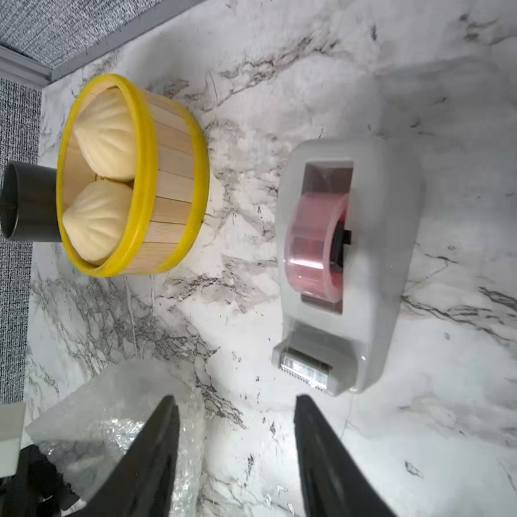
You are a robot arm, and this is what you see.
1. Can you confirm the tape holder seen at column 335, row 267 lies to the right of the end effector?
Yes.
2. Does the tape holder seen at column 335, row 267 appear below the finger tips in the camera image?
No.
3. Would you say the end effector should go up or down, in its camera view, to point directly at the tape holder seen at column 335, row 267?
Up.
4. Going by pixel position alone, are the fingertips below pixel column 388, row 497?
No.
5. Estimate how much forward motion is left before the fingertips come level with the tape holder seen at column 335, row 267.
2.0 inches.
